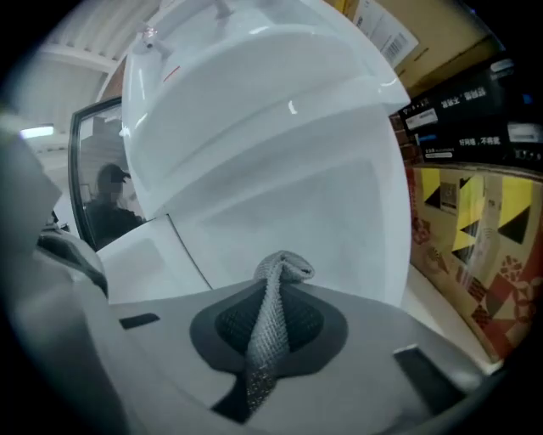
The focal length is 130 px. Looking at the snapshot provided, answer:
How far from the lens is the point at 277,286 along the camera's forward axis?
0.092 m

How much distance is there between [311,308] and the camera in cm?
6.1

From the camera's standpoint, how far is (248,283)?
91 millimetres

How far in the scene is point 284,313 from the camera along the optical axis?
8.3 centimetres

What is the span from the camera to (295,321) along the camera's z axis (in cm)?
7.2

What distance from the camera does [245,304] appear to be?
0.069 m

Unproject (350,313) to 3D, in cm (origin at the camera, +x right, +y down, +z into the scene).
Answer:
(4.0, 4.9, 5.0)

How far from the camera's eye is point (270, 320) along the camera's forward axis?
7.6 cm

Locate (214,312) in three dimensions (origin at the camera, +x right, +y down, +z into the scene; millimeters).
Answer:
(-29, 47, 51)

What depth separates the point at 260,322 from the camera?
2.95 inches

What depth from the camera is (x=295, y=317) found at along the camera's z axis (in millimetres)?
72
